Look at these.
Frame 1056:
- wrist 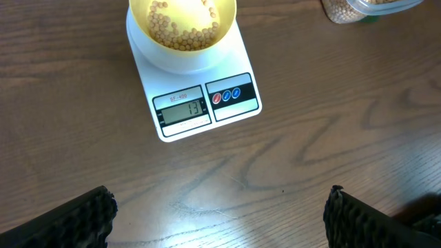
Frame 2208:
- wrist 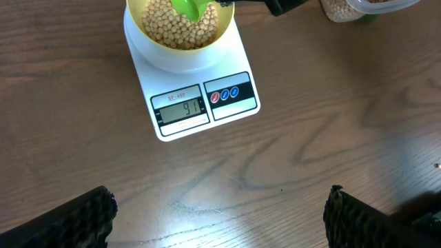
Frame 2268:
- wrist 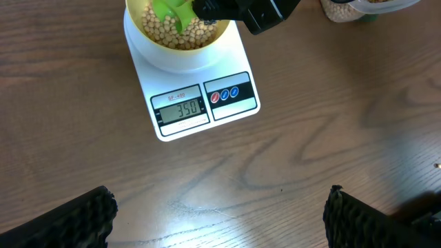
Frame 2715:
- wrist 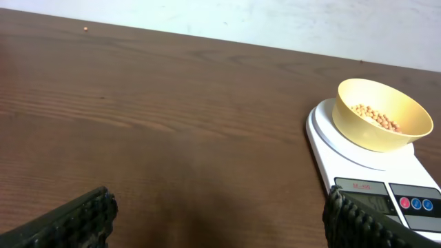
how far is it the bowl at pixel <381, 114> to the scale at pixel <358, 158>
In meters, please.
0.108 m.
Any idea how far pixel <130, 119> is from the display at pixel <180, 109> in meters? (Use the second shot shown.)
0.071 m.
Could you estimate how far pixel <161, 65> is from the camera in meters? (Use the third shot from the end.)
0.274 m.
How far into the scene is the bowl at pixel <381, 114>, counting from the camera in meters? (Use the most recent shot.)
0.342 m.
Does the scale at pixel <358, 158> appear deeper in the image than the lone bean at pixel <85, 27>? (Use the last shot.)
No.
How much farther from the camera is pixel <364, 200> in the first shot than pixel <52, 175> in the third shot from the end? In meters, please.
0.085 m.
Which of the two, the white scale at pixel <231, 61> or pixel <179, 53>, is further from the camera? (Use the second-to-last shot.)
The white scale at pixel <231, 61>.
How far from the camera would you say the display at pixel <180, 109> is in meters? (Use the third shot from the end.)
0.301 m.
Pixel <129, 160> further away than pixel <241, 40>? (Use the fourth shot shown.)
No.
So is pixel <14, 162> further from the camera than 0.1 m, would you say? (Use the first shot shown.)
Yes.
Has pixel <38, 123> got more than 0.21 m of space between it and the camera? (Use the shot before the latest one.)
Yes.
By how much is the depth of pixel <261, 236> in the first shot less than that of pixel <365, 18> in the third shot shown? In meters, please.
0.067 m.
